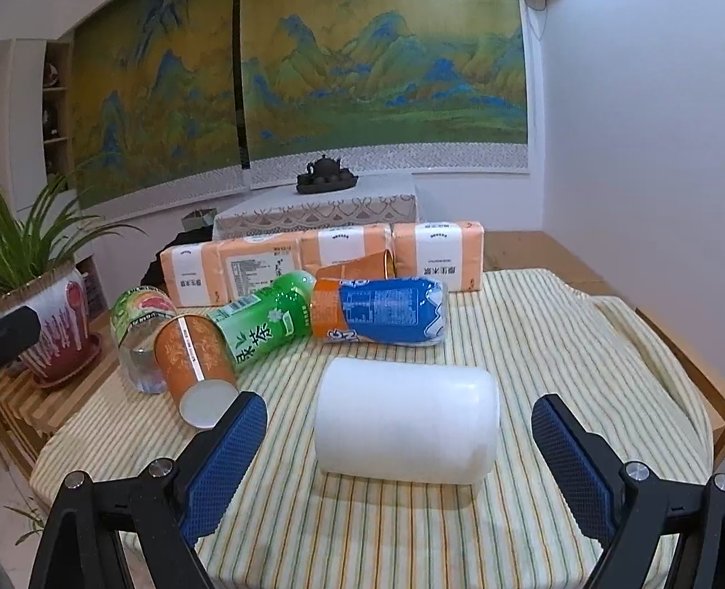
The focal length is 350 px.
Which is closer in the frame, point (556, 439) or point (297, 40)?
point (556, 439)

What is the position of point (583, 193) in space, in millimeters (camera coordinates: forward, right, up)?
(1208, 916, 434)

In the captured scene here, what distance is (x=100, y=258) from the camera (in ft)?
6.743

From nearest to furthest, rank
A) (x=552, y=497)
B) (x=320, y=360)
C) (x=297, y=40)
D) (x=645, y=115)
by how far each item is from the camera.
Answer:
(x=552, y=497) < (x=320, y=360) < (x=645, y=115) < (x=297, y=40)

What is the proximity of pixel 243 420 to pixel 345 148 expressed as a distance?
174.5cm

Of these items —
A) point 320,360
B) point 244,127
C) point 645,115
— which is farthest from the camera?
point 244,127

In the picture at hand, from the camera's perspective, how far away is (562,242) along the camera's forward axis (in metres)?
1.473

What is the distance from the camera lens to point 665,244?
0.718 meters

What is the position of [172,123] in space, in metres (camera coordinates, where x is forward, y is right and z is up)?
(1.632, -1.127, 0.983)

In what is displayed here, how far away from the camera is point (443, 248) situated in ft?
1.337

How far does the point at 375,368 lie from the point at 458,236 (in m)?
0.263

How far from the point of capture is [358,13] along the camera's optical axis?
132.7cm

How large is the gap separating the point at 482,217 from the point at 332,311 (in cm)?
161.2

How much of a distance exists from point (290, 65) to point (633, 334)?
1.825m

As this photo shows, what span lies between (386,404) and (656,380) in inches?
10.68

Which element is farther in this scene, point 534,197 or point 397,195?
point 534,197

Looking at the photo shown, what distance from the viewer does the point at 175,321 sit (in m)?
0.282

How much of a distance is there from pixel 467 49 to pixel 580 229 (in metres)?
1.041

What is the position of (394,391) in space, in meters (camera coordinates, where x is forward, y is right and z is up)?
(0.173, 0.016, -0.049)

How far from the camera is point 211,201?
181.6 cm

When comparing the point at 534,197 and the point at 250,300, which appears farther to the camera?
the point at 534,197

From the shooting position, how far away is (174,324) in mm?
280

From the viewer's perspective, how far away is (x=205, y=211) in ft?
5.805
